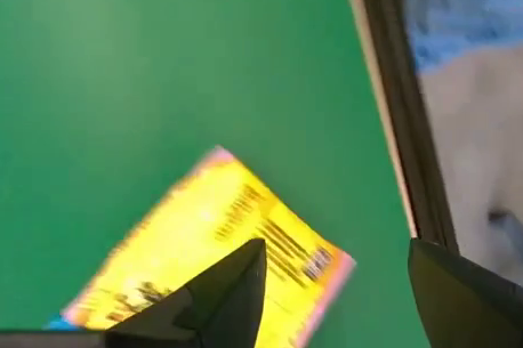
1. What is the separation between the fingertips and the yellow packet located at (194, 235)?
Roughly 60 mm
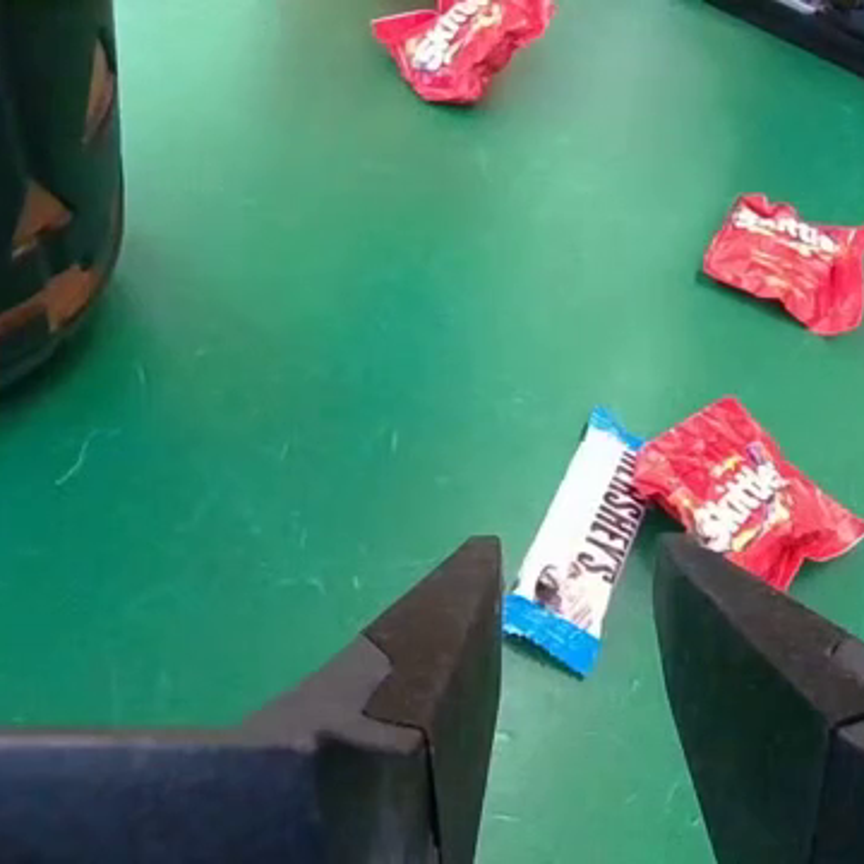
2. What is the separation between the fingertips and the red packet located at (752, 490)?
Roughly 177 mm
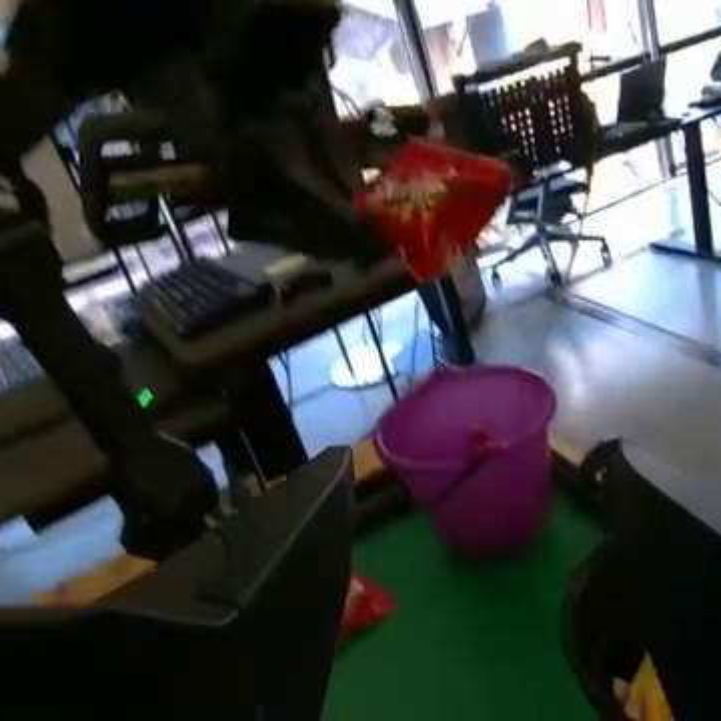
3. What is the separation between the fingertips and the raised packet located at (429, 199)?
Roughly 171 mm
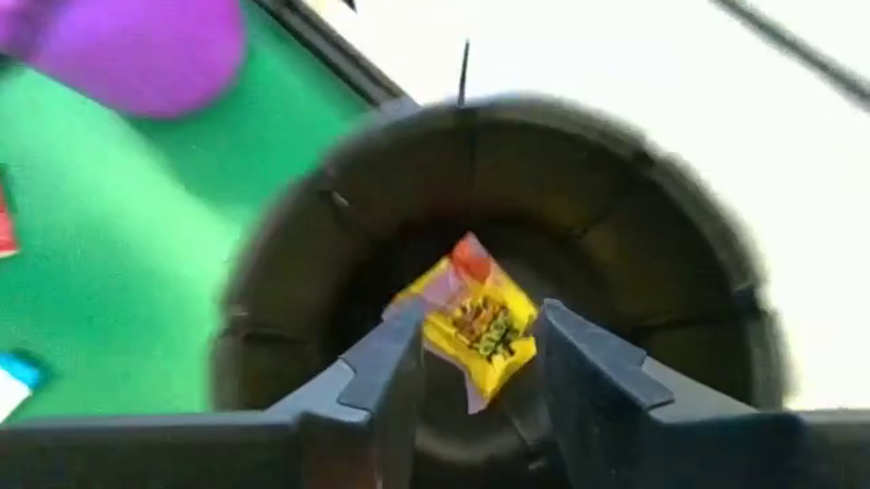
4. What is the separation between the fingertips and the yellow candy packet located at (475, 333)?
Roughly 143 mm
